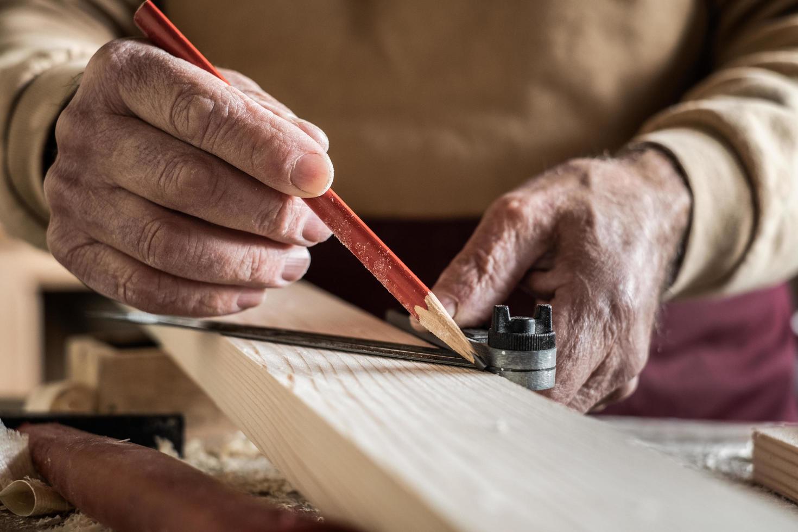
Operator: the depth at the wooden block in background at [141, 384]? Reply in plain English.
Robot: Approximately 18.6 in.
